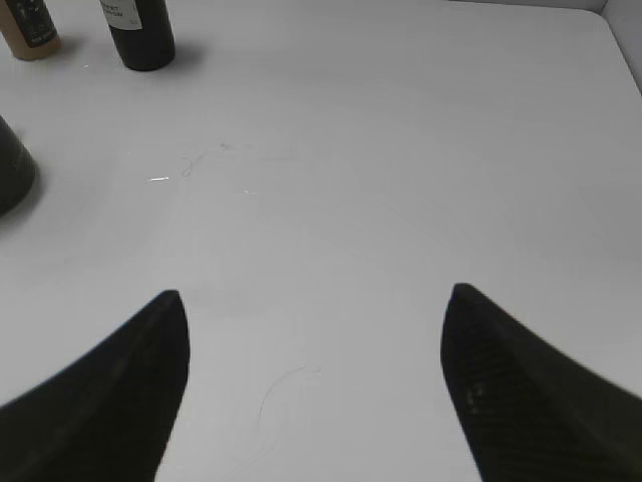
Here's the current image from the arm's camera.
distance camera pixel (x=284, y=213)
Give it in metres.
0.404 m, roughly.
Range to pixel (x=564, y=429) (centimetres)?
Depth: 6.9 cm.
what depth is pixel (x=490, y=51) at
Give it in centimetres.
The depth is 54.9 cm.
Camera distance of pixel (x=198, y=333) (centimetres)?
Roughly 33.8 cm.
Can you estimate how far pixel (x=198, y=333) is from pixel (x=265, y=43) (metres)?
Around 0.353 m, point to point.
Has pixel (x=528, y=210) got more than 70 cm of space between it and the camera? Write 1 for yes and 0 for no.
0
